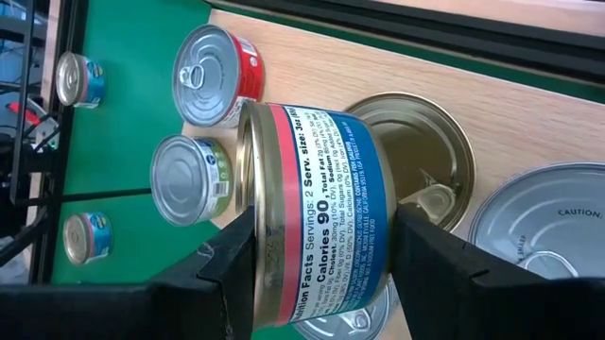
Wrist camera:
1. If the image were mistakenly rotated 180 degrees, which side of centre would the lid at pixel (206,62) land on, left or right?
Right.
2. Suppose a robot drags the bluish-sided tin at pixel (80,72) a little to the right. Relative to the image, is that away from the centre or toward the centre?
Toward the centre.
